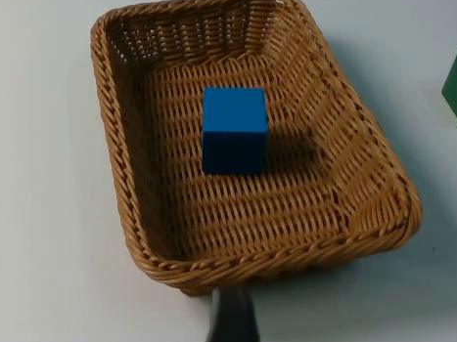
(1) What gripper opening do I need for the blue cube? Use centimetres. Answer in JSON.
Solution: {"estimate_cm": 4.9}
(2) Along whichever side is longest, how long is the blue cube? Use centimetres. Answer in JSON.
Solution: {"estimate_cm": 7.0}
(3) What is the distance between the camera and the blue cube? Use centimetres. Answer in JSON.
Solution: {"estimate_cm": 47.1}
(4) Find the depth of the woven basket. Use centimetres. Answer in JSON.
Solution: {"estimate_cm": 47.7}
